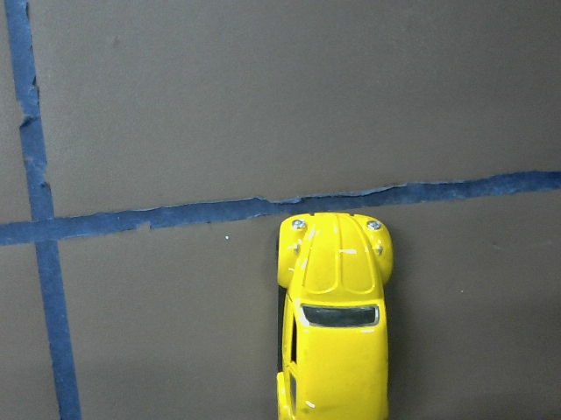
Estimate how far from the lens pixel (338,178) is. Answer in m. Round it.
0.19 meters
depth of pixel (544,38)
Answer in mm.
185 millimeters
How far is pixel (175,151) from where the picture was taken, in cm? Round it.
18 centimeters
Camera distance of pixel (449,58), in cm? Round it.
18 centimeters
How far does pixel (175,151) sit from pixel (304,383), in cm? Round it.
11 centimeters
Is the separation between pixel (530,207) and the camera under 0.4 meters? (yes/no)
yes
